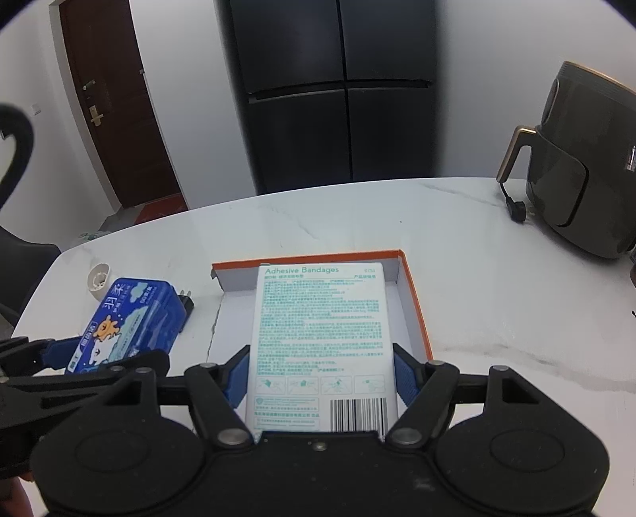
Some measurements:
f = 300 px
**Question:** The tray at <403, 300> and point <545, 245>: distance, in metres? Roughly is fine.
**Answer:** 0.29m

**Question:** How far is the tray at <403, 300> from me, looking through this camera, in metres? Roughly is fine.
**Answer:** 0.32m

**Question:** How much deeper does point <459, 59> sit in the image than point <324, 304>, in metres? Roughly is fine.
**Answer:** 0.69m

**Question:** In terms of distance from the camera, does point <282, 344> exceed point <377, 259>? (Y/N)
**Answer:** N

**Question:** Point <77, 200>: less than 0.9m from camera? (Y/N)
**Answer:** N

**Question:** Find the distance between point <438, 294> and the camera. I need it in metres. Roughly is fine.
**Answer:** 0.34m

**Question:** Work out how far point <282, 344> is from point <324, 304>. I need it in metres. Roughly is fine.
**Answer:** 0.03m

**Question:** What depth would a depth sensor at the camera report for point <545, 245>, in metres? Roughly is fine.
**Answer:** 0.38m

